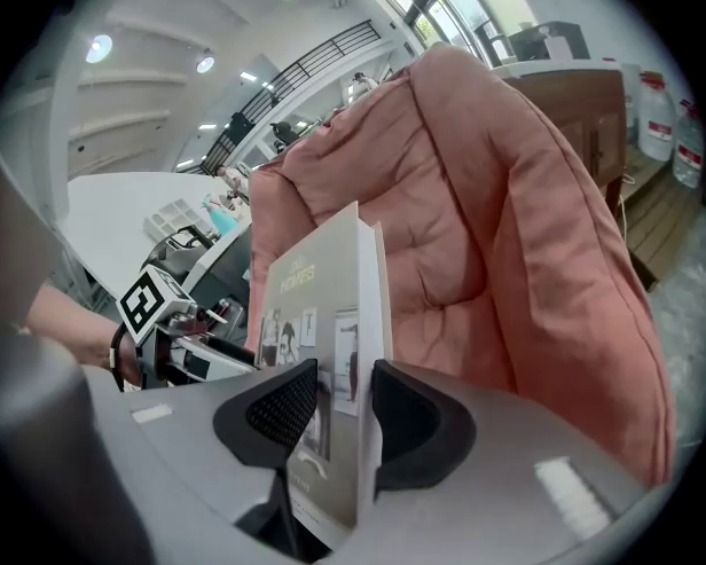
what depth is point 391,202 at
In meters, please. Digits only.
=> 0.364
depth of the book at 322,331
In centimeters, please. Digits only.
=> 11.5
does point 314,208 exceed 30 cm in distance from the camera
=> Yes.
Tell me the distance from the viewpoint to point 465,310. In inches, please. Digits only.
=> 11.8
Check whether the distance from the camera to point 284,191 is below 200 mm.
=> No.
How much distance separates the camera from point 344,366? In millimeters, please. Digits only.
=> 100
